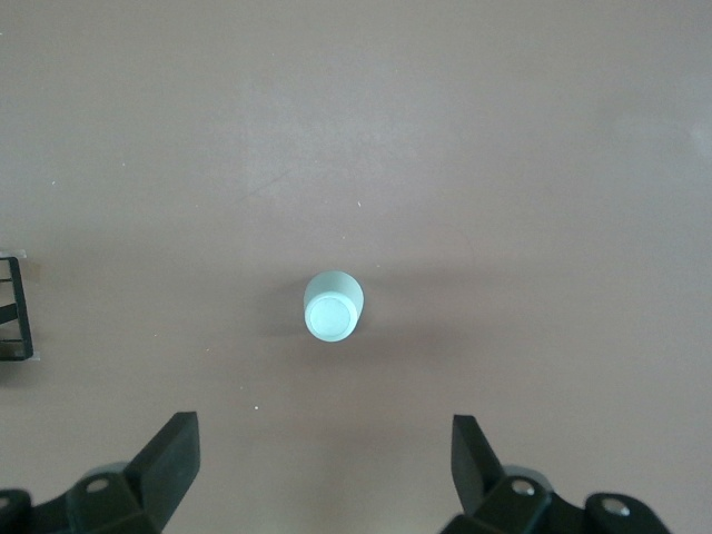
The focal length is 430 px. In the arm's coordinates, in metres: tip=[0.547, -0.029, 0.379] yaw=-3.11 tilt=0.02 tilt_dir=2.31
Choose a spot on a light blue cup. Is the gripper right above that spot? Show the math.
Light blue cup: pixel (335, 294)
Spot straight below the gripper: (343, 282)
Error right in the picture ≈ -0.008 m
Error up in the picture ≈ -0.006 m
Picture right, in the arm's axes = (cos(yaw), sin(yaw)) = (cos(-3.11), sin(-3.11)) = (-1.000, -0.032)
Picture up, in the arm's axes = (-sin(yaw), cos(yaw)) = (0.032, -1.000)
Move = error right × picture right + error up × picture up = -0.008 × (-1.000, -0.032) + (-0.006) × (0.032, -1.000) = (0.008, 0.006) m
Target = tip + move = (0.547, -0.029) + (0.008, 0.006) = (0.555, -0.023) m
Distance to move = √(0.008² + 0.006²) = 0.010 m
Lined up (within 0.02 m)? 0.010 < 0.02, so yes
